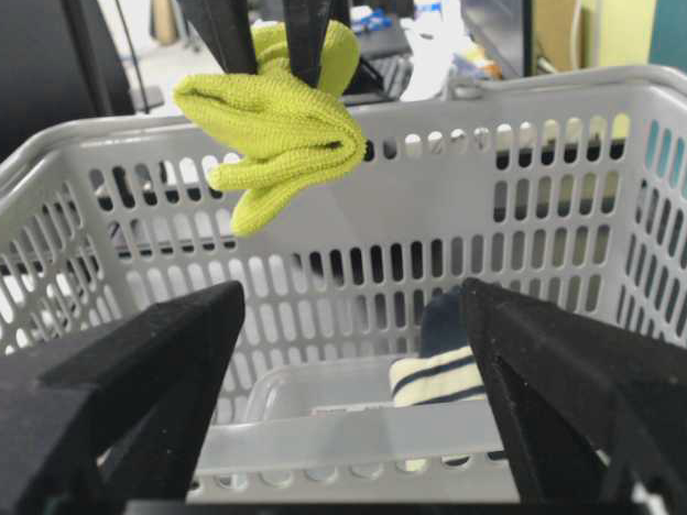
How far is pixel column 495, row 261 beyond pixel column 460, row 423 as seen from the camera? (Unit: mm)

328

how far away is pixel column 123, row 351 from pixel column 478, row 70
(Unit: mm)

1318

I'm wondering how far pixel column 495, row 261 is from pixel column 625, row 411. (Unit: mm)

466

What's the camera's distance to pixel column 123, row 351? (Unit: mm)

102

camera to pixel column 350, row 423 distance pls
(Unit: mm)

222

